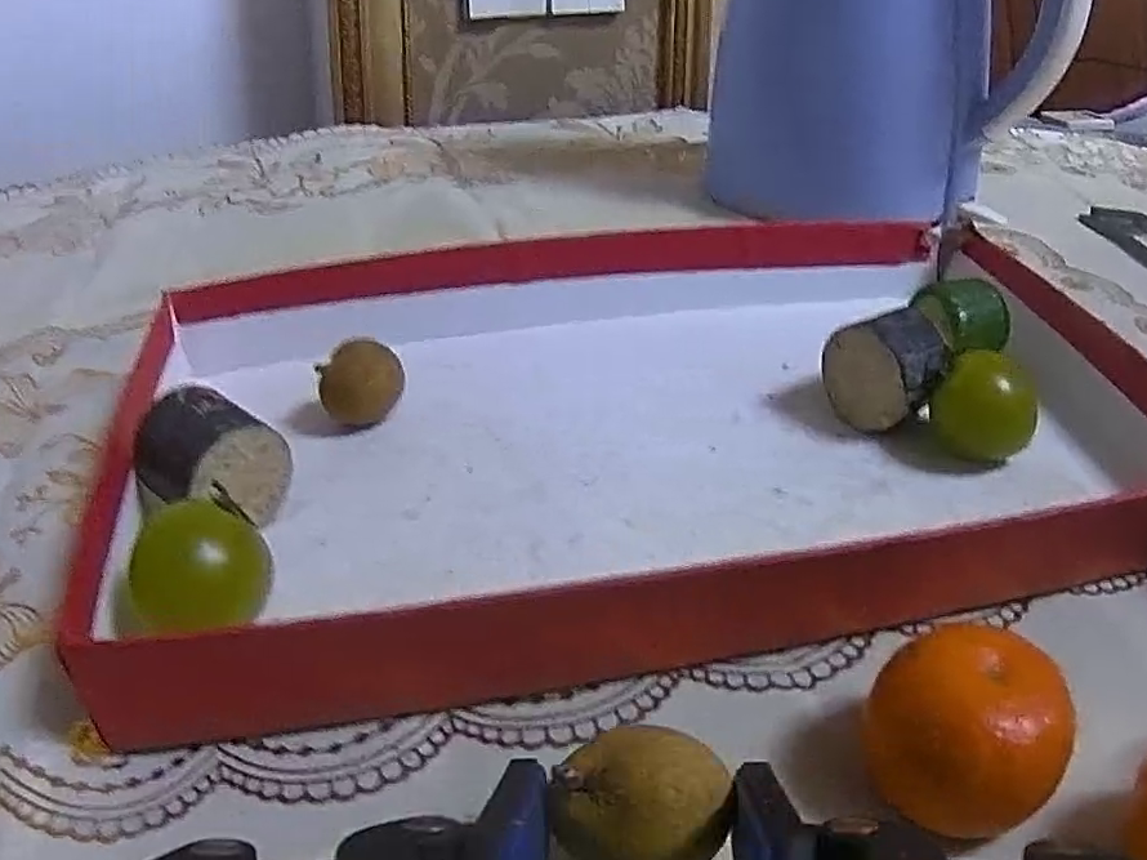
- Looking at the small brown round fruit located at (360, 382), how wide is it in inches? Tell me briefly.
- Probably around 1.1 inches.
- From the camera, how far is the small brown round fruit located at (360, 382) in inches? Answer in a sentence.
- I'd estimate 11.0 inches.
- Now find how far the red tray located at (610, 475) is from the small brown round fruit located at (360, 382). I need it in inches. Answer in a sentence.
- It's about 3.2 inches.
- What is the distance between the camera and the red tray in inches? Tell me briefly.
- Roughly 10.9 inches.
